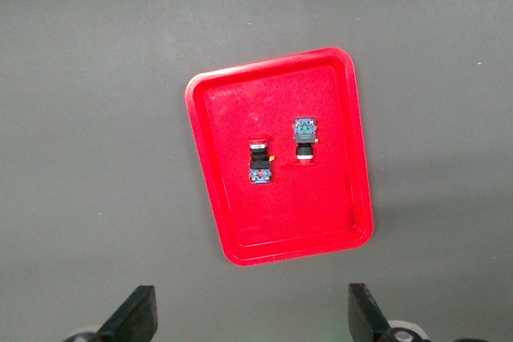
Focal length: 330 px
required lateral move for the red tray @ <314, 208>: Right
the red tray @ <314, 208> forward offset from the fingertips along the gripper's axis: 424mm
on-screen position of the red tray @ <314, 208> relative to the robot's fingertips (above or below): Above
